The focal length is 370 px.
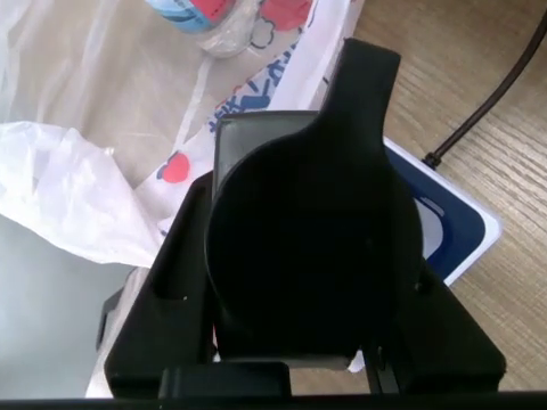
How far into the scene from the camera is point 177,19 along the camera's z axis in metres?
0.249

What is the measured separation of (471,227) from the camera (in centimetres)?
17.6

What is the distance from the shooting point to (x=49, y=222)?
243 mm

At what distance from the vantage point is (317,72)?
0.748ft

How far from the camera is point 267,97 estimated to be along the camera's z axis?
283 millimetres

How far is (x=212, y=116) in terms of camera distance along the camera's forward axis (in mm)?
298

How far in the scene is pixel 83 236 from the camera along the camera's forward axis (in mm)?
240

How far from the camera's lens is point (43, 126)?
260 mm

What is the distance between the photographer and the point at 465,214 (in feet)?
0.581
